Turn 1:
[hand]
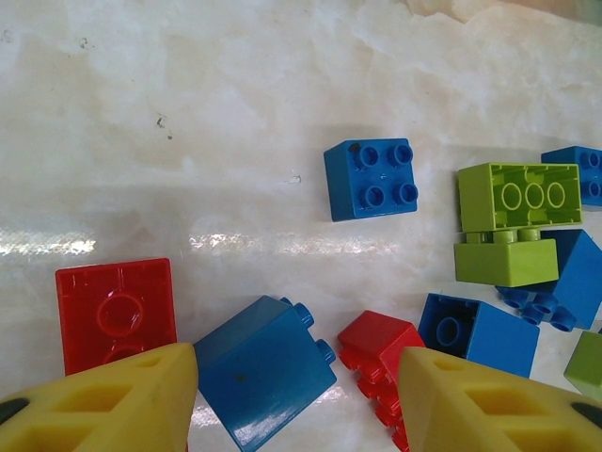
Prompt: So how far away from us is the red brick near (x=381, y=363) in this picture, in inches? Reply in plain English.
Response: The red brick near (x=381, y=363) sits about 5.3 in away.

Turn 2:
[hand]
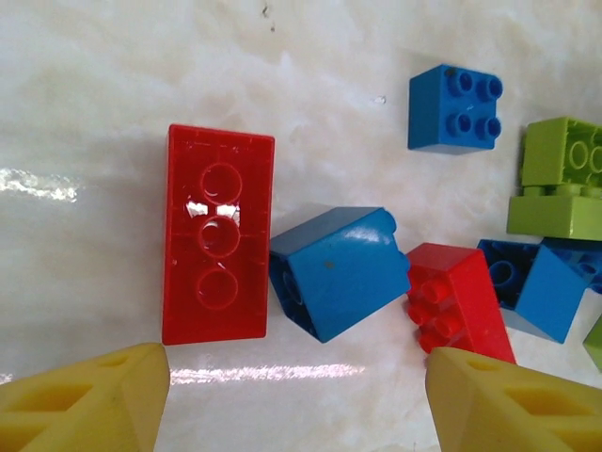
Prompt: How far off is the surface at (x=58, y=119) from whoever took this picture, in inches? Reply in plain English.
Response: Its depth is about 4.5 in.

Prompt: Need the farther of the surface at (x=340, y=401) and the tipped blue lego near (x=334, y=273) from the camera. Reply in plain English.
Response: Probably the surface at (x=340, y=401).

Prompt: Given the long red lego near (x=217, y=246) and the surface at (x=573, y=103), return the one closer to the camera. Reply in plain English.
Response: The long red lego near (x=217, y=246) is closest.

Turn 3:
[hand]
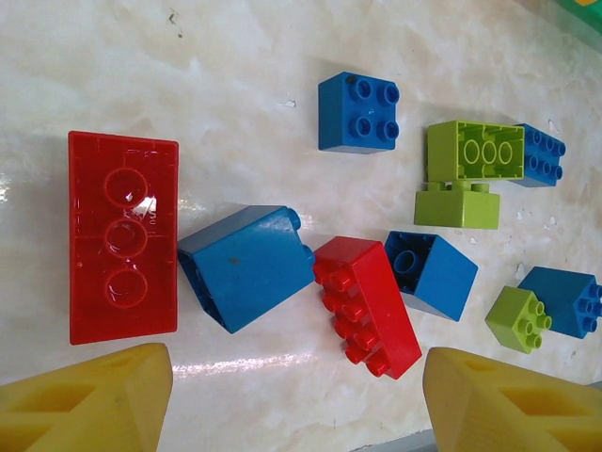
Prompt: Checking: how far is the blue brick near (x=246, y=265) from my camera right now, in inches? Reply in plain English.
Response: Estimated at 5.0 in.

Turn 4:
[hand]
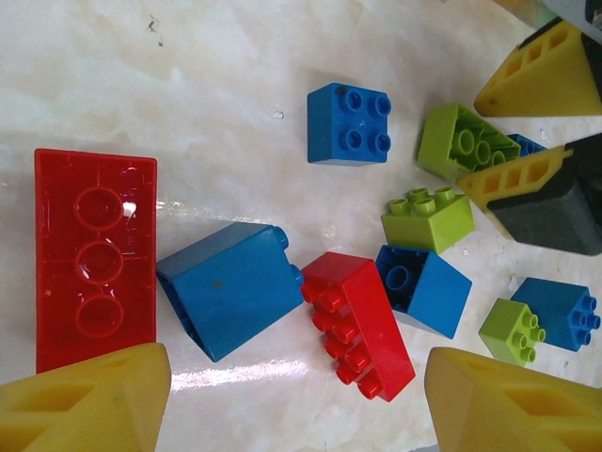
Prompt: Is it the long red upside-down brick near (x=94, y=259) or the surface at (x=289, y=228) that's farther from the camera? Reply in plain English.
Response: That would be the surface at (x=289, y=228).

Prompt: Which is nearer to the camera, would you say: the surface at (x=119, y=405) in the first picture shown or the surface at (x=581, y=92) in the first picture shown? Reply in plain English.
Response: Looks like the surface at (x=119, y=405) in the first picture shown.

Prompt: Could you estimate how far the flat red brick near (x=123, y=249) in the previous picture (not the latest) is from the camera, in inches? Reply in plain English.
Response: Roughly 4.6 in from the viewpoint.

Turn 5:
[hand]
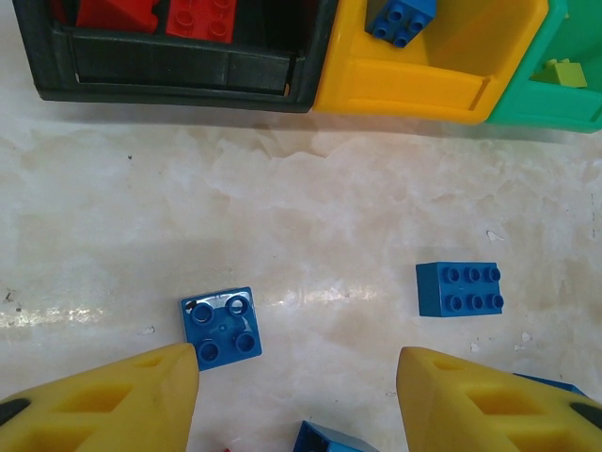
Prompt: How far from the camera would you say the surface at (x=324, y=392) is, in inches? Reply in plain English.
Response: I'd estimate 7.7 in.

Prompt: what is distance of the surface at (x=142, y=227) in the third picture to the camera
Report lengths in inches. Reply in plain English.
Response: The camera is 4.7 in from the surface at (x=142, y=227) in the third picture.

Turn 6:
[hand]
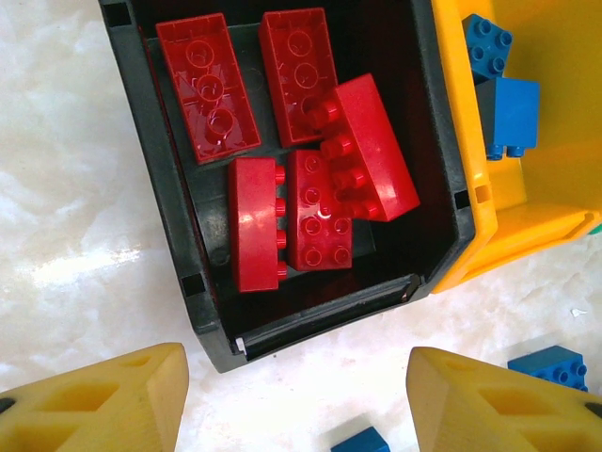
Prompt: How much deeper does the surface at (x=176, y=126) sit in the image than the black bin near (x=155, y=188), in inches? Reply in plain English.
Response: Close to 2.7 in.

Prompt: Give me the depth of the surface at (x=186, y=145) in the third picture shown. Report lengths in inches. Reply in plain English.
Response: I'd estimate 5.8 in.

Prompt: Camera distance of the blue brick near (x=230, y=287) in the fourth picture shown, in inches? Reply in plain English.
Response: 4.7 in, roughly.

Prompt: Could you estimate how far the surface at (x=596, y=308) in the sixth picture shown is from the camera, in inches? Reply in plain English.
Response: Roughly 11.3 in from the viewpoint.

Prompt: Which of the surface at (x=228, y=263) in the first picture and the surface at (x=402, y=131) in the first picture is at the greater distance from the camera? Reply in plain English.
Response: It's the surface at (x=402, y=131) in the first picture.

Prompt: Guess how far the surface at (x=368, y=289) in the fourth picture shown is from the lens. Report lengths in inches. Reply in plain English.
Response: 6.0 in from the camera.

